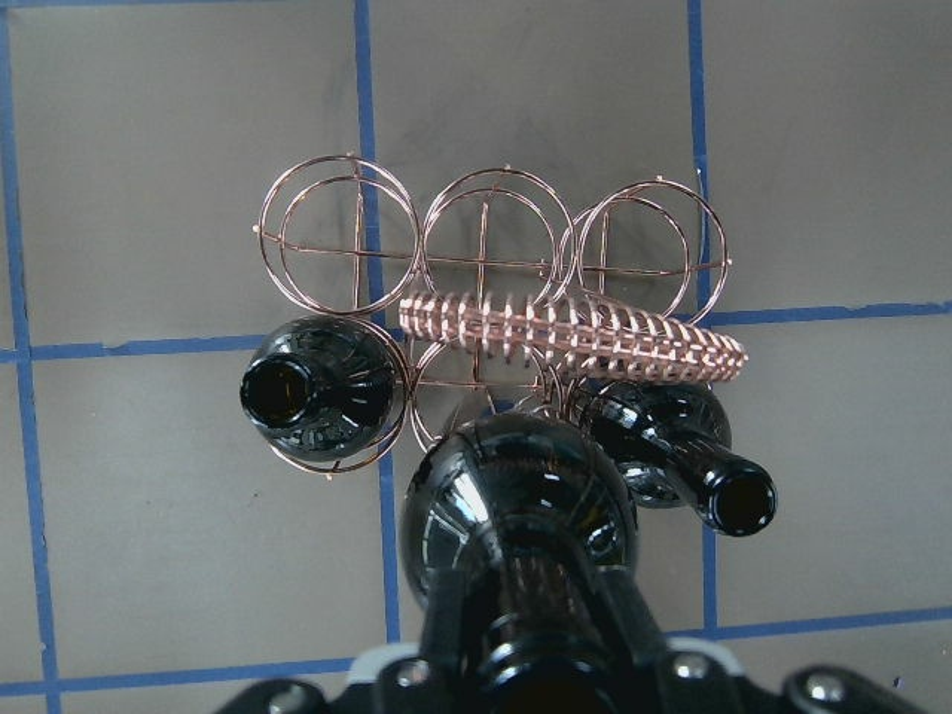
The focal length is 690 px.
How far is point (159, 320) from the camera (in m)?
0.478
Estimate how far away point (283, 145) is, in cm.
47.7
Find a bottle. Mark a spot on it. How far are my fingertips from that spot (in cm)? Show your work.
Where the fingertips would meet: at (531, 611), depth ≈ 16.0 cm
Bottle: at (319, 380), depth ≈ 24.5 cm
Ahead = object depth - fingertip depth = 24.5 - 16.0 = 8.5 cm
Right of the fingertips ≈ -7.0 cm
Down from the fingertips ≈ -5.0 cm
Distance = √(ahead² + right² + down²) = √(8.5² + (-7.0)² + (-5.0)²) = 12.1 cm
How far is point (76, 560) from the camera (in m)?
0.484
